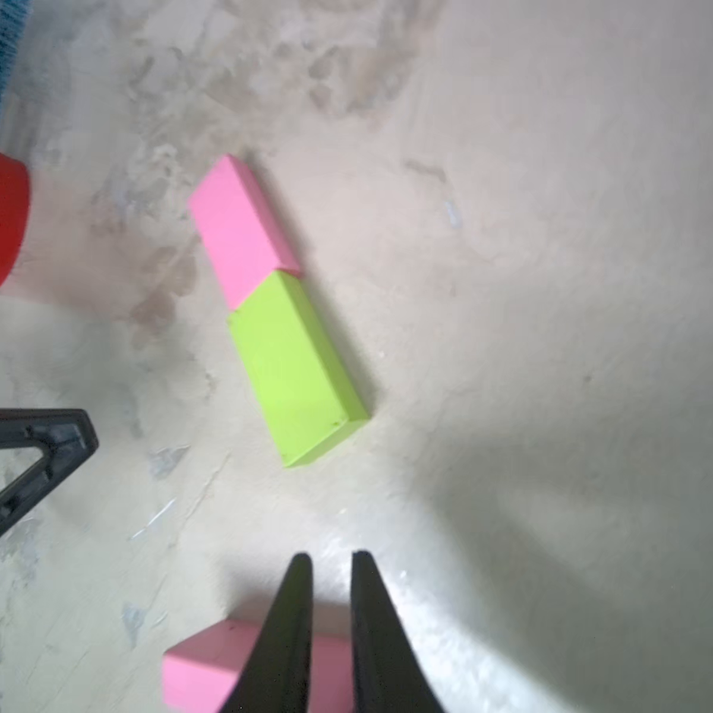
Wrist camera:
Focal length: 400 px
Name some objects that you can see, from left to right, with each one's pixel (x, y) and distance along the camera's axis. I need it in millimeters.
- pink block: [199, 672]; 125 mm
- pink block: [243, 241]; 157 mm
- green block: [309, 403]; 131 mm

